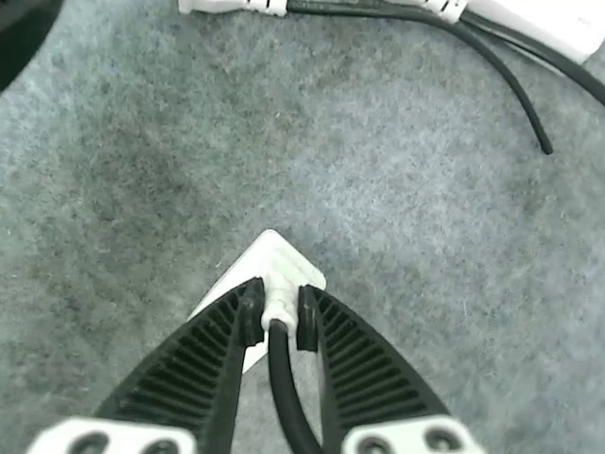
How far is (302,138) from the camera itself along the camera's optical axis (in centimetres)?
17.7

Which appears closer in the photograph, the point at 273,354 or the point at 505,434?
the point at 273,354

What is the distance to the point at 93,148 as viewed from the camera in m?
0.166

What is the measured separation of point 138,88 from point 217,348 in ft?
0.381

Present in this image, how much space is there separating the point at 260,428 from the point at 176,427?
11.0 cm

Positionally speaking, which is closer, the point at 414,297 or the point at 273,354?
the point at 273,354

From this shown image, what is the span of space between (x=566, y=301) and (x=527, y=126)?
0.077m

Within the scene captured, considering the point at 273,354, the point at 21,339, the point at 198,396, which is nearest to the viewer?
the point at 198,396

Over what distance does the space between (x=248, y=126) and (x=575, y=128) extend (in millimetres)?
141

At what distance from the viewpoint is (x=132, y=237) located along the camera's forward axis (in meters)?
0.168

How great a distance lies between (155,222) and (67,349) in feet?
0.190

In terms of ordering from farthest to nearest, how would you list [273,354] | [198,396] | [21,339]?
[21,339], [273,354], [198,396]

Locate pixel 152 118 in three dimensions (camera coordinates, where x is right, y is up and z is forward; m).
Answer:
(-0.057, 0.041, 0.170)

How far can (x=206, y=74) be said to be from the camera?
0.173 meters

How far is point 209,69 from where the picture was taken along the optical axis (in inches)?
6.84

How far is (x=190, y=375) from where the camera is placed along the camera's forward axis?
9.1 centimetres

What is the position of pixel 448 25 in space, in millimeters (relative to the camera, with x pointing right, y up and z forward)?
(61, 81, 176)

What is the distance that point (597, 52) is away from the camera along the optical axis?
0.606 feet

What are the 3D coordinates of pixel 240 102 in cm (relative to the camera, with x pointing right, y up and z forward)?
(-2.3, 4.9, 17.5)

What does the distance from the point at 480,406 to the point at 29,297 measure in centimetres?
18.8

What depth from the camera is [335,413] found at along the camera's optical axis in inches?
3.33

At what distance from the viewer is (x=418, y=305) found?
0.591 feet
